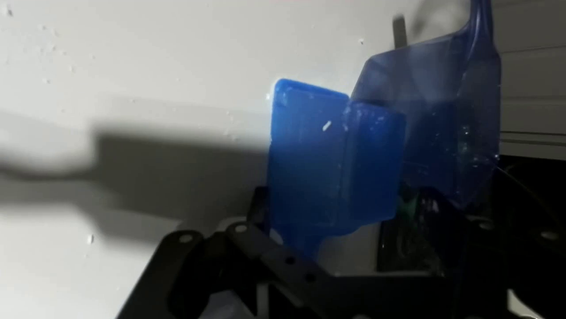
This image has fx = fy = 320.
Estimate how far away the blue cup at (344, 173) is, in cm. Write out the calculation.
True size: about 6.5 cm
Opposite edges: (268, 164), (398, 180)
Size in the image = sqrt((398 - 268)^2 + (180 - 164)^2) = 131 px
Depth = focal length * true size / size in the image = 320 * 6.5 / 131 = 15.9 cm
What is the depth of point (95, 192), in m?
0.11
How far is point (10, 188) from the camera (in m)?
0.10
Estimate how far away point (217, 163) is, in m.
0.14
